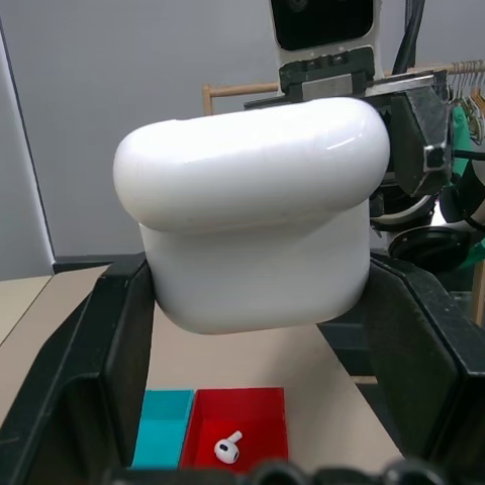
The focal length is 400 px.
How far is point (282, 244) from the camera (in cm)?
8.5
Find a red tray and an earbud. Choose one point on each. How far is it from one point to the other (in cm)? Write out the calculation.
Red tray: pixel (223, 411), depth: about 32.8 cm
Earbud: pixel (226, 450), depth: about 29.7 cm
Difference in the image plane: about 1.6 cm
Depth difference = 32.8 - 29.7 = 3.1 cm
Total distance = sqrt(difference in the image plane^2 + depth difference^2) = sqrt(1.6^2 + 3.1^2) = 3.5 cm
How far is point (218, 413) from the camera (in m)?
0.329
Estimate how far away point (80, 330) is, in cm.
6.7
